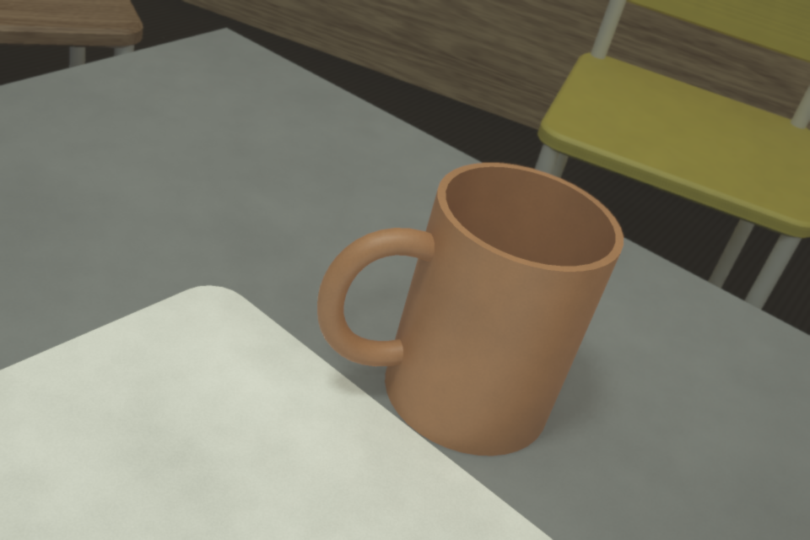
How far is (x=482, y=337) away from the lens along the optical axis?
0.326 m

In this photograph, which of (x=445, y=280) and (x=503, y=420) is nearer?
(x=445, y=280)

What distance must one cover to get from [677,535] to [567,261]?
0.367 feet

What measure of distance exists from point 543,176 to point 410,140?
0.209m

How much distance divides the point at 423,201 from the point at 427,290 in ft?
0.574

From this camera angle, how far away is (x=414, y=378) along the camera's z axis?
1.156ft

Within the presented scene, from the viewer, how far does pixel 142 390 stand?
1.135 feet

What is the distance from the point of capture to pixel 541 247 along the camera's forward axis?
375 mm

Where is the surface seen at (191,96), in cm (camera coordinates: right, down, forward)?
(-12.5, -10.2, 54.2)

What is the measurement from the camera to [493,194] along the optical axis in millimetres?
365

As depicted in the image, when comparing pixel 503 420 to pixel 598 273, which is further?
pixel 503 420

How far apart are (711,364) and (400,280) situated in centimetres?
15.4

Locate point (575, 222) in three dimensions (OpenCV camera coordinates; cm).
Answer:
(6.7, -1.9, 36.1)

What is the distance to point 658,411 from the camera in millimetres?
405

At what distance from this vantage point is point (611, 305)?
0.463 metres

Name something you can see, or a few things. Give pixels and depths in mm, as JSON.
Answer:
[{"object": "mug", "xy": [483, 305], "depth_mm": 319}]

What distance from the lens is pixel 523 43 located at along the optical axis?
2411mm

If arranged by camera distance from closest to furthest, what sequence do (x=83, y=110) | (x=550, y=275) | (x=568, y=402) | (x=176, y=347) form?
1. (x=550, y=275)
2. (x=176, y=347)
3. (x=568, y=402)
4. (x=83, y=110)
